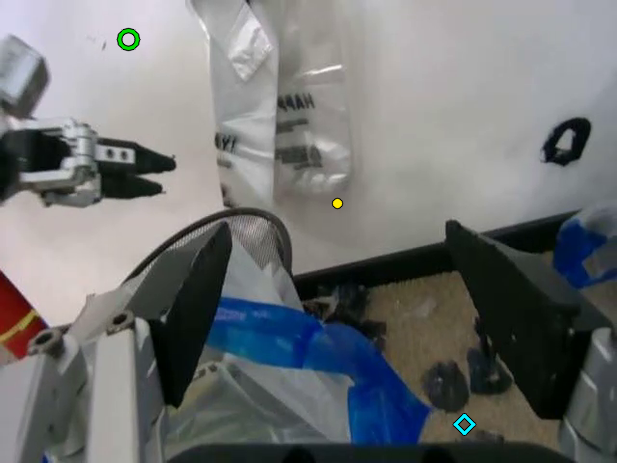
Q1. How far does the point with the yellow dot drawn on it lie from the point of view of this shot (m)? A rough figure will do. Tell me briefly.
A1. About 0.65 m.

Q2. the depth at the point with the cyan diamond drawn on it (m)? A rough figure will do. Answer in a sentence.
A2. That's 0.56 m.

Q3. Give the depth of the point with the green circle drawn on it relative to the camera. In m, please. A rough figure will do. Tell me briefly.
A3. 0.52 m.

